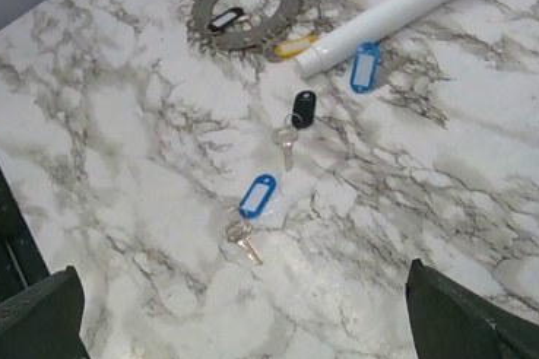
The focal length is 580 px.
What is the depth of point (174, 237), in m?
0.538
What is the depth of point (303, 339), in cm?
45.5
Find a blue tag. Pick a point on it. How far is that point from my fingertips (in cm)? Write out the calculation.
Where the fingertips would meet: at (243, 280), depth ≈ 14.9 cm
Blue tag: at (368, 56), depth ≈ 55.4 cm
Ahead = object depth - fingertip depth = 55.4 - 14.9 = 40.5 cm
Right of the fingertips ≈ 10.5 cm
Down from the fingertips ≈ -16.3 cm
Total distance = √(ahead² + right² + down²) = √(40.5² + 10.5² + (-16.3)²) = 44.9 cm
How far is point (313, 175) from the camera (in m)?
0.531
